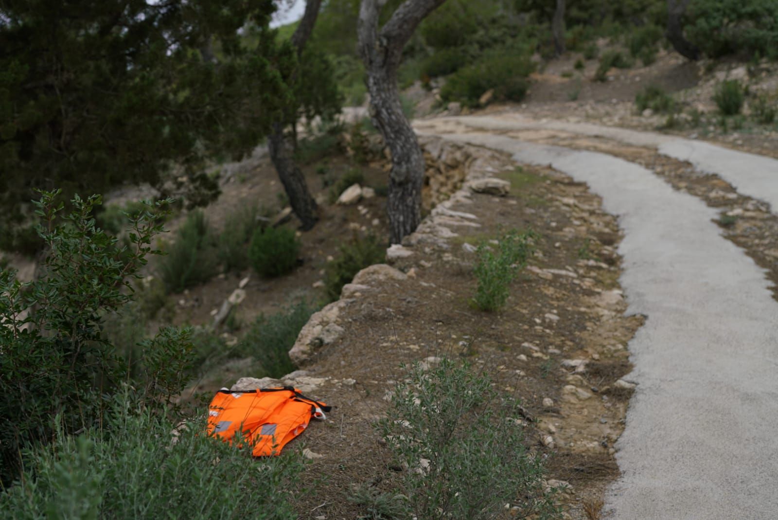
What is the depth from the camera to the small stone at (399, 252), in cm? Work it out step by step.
Edges: (386, 252), (413, 252)
True size across the view ≈ 22.4 cm
Size in pixels = 413 − 386 = 27 px
Focal length ≈ 640 px
Distance = focal length × true size ÷ size in pixels = 640 × 22.4 ÷ 27 = 531.0 cm
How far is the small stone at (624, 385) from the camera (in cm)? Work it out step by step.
Edges: (614, 382), (635, 387)
True size across the view ≈ 11.5 cm
Size in pixels = √((635 − 614)² + (387 − 382)²) = 22 px
Distance = focal length × true size ÷ size in pixels = 640 × 11.5 ÷ 22 = 334.5 cm
